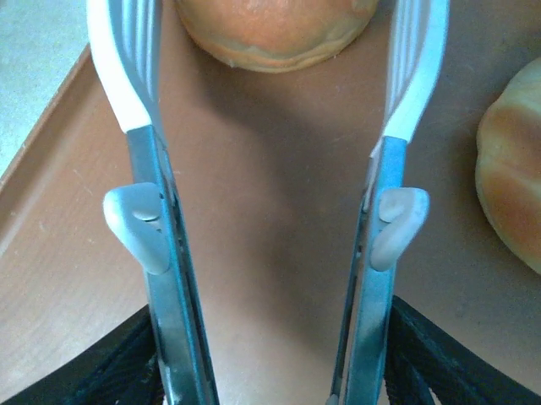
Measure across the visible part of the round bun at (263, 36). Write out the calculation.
Actual span ~ 6.9 cm
Opposite edges: (190, 36), (357, 36)
Span in the image = 357 - 190 = 167 px
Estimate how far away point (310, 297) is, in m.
0.14
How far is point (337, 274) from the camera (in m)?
0.14
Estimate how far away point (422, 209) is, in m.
0.07
